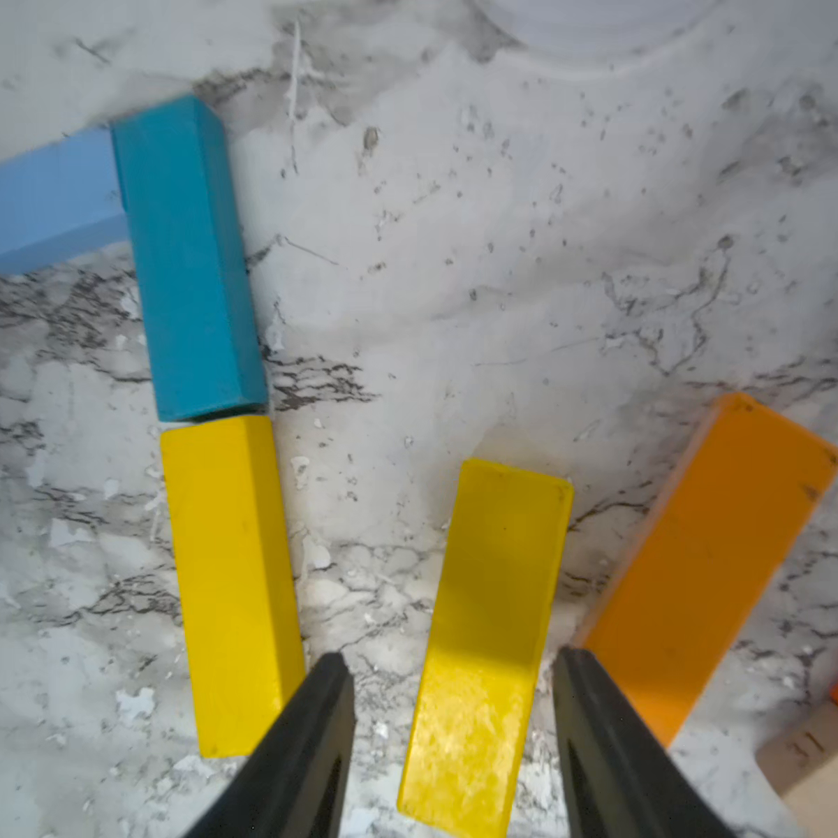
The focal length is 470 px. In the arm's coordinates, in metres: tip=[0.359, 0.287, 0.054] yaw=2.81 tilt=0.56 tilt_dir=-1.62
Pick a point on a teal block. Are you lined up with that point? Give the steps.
Teal block: at (188, 262)
Going straight down, the gripper lands at: (465, 625)
Gap right in the picture ~ -0.085 m
Gap up in the picture ~ 0.096 m
Picture right, in the arm's axes = (cos(yaw), sin(yaw)) = (cos(2.81), sin(2.81)) = (-0.946, 0.326)
Picture up, in the arm's axes = (-sin(yaw), cos(yaw)) = (-0.326, -0.946)
Move = gap right * picture right + gap up * picture up = -0.085 * (-0.946, 0.326) + 0.096 * (-0.326, -0.946) = (0.049, -0.119) m
New position = tip + move = (0.359, 0.287) + (0.049, -0.119) = (0.408, 0.168) m
Distance to move = sqrt(0.049**2 + (-0.119)**2) = 0.129 m
Lined up (within 0.02 m)? 0.129 >= 0.02, so no
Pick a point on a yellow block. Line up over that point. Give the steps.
Yellow block: at (234, 567)
Going straight down, the gripper lands at: (465, 625)
Gap right in the picture ~ -0.068 m
Gap up in the picture ~ 0.011 m
Picture right, in the arm's axes = (cos(yaw), sin(yaw)) = (cos(2.81), sin(2.81)) = (-0.946, 0.326)
Picture up, in the arm's axes = (-sin(yaw), cos(yaw)) = (-0.326, -0.946)
Move = gap right * picture right + gap up * picture up = -0.068 * (-0.946, 0.326) + 0.011 * (-0.326, -0.946) = (0.061, -0.033) m
New position = tip + move = (0.359, 0.287) + (0.061, -0.033) = (0.420, 0.254) m
Distance to move = sqrt(0.061**2 + (-0.033)**2) = 0.069 m
Lined up already (within 0.02 m)? 0.069 >= 0.02, so no
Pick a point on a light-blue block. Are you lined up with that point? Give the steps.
Light-blue block: at (41, 199)
Going straight down, the gripper lands at: (465, 625)
Gap right in the picture ~ -0.139 m
Gap up in the picture ~ 0.118 m
Picture right, in the arm's axes = (cos(yaw), sin(yaw)) = (cos(2.81), sin(2.81)) = (-0.946, 0.326)
Picture up, in the arm's axes = (-sin(yaw), cos(yaw)) = (-0.326, -0.946)
Move = gap right * picture right + gap up * picture up = -0.139 * (-0.946, 0.326) + 0.118 * (-0.326, -0.946) = (0.093, -0.157) m
New position = tip + move = (0.359, 0.287) + (0.093, -0.157) = (0.452, 0.130) m
Distance to move = sqrt(0.093**2 + (-0.157)**2) = 0.182 m
Lined up (within 0.02 m)? 0.182 >= 0.02, so no
